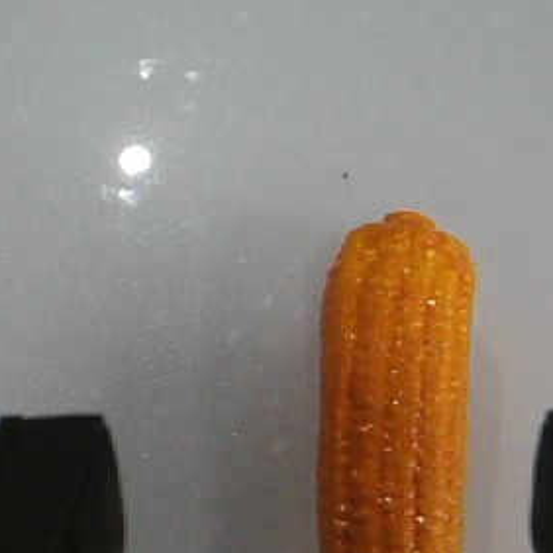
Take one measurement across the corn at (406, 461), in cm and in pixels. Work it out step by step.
True span ≈ 4.1 cm
Edges: (318, 458), (465, 464)
Span in the image = √((465 - 318)² + (464 - 458)²) = 147 px
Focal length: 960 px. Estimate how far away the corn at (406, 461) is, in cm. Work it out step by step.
Depth = focal length · true span / span in the image = 960 · 4.1 / 147 = 26.8 cm
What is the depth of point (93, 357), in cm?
31.8
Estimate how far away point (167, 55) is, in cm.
37.3
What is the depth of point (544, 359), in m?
0.315
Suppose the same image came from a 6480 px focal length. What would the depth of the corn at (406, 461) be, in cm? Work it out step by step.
Depth = focal length · true span / span in the image = 6480 · 4.1 / 147 = 180.7 cm
